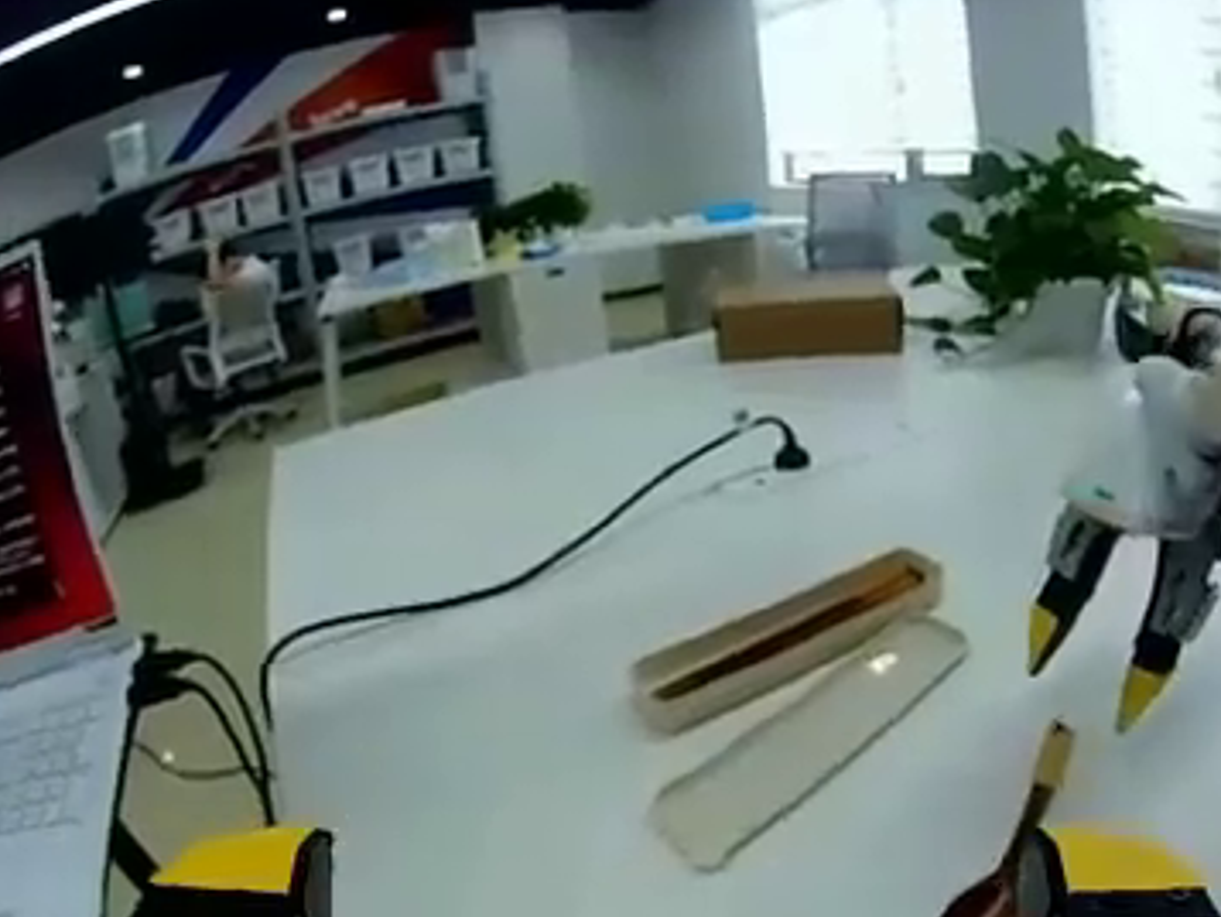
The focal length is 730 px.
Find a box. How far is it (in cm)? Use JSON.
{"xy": [839, 313], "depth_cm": 110.0}
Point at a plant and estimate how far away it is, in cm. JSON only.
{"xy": [559, 207], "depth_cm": 320.7}
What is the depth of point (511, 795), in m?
0.387
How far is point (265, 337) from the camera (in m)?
3.681
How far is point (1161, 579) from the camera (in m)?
0.310
